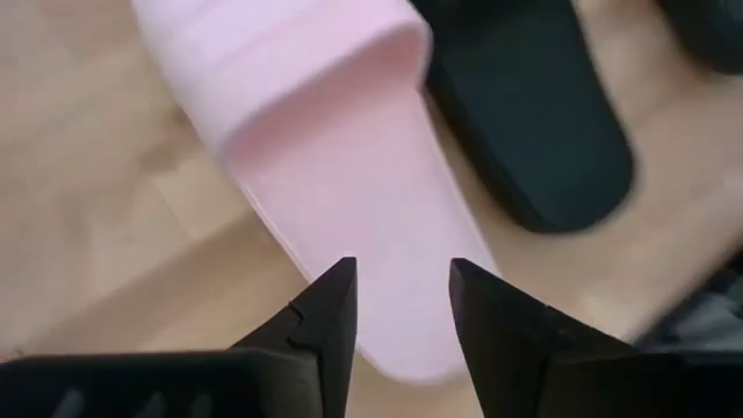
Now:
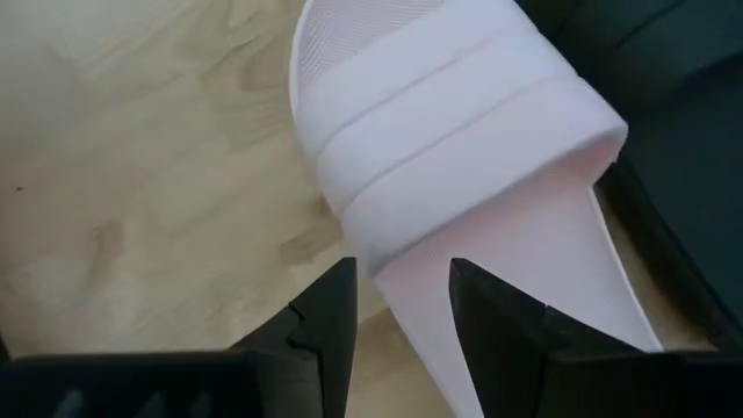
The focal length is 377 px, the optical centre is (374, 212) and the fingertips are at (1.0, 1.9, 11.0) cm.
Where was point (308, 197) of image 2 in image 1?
[162, 109]
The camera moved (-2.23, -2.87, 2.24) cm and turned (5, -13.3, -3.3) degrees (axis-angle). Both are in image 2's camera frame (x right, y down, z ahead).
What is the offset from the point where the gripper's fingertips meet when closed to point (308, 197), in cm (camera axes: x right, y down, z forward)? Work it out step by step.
In image 1: (162, 109)
Lens distortion: small
Corrected for the turn = (162, 109) rotated by (-5, 13.3, 3.3) degrees = (273, 143)
Shift in y = 143 - 197 = -54 px
Pixels from centre = 143 - 212 = -69 px
Depth = (focal length · move down - pixels from centre · move ahead) / shift = (377 · (-2.87) - (-69) · 2.24) / (-54) = (-1081.99 - (-154.56)) / (-54) = -927.43 / (-54) = 17.2 cm
Right of the camera = (x - centre x) · depth / focal length = (308 - 374) · 17.2 / 377 = -3.0 cm
Down from the camera = (y - centre y) · depth / focal length = (197 - 212) · 17.2 / 377 = -0.7 cm
From the fingertips = (right, down, depth) - fingertips = (-3.0, -0.7, 17.2) - (1.0, 1.9, 11.0) = (-4.0, -2.6, 6.2) cm
Is that point where the fingertips would close? no
